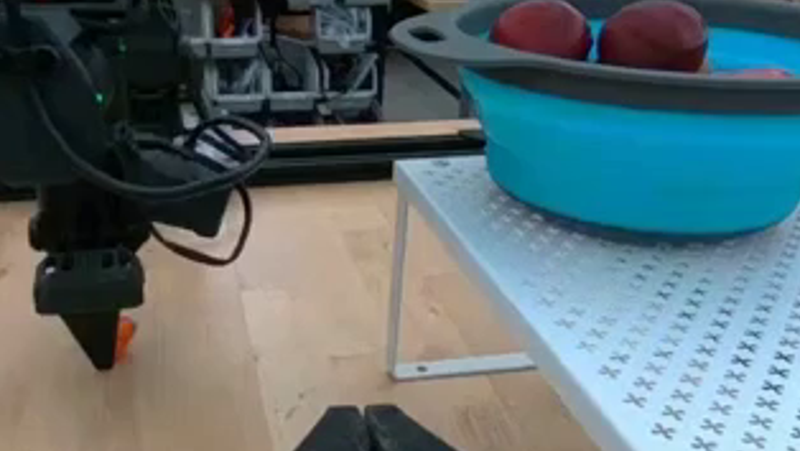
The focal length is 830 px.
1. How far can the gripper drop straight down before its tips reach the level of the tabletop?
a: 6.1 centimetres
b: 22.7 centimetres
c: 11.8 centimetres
b
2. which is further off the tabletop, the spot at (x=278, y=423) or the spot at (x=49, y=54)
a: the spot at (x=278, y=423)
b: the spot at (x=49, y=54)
b
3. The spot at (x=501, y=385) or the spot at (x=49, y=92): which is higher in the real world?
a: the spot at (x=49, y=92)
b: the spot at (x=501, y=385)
a
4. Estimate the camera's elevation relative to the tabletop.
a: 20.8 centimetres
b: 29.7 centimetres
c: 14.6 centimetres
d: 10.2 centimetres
b
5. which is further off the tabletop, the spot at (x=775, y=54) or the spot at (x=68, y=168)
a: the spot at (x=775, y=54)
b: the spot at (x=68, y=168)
a
